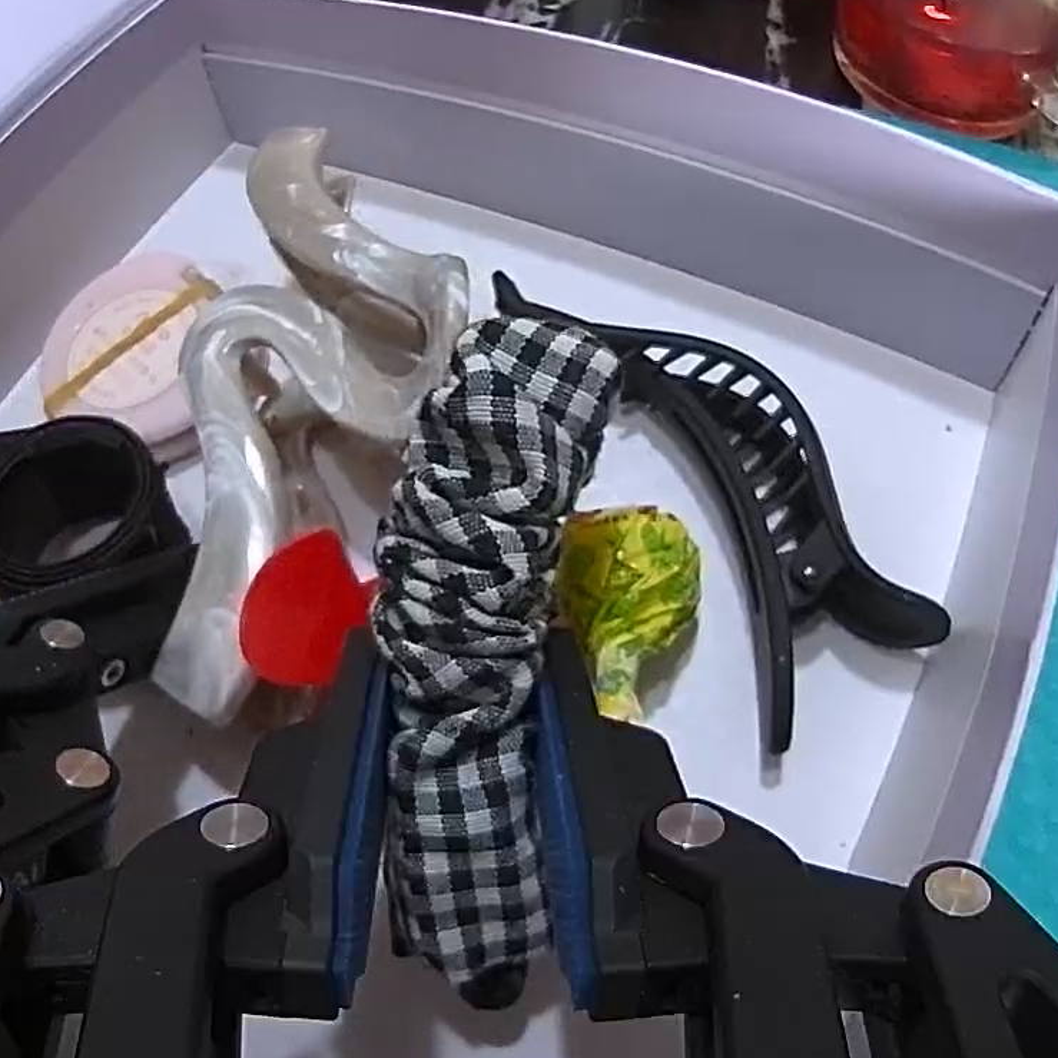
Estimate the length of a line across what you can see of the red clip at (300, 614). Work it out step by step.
True span: about 2.4 cm
Edge pixels: (263, 684), (341, 542)
Span in the image = sqrt((341 - 263)^2 + (684 - 542)^2) = 162 px
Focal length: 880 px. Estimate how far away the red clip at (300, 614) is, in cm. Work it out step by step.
Depth = focal length * true span / span in the image = 880 * 2.4 / 162 = 13.0 cm
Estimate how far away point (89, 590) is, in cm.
13.0
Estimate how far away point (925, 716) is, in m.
0.124
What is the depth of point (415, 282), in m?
0.150
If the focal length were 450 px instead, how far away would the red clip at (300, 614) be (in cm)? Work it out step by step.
Depth = focal length * true span / span in the image = 450 * 2.4 / 162 = 6.7 cm
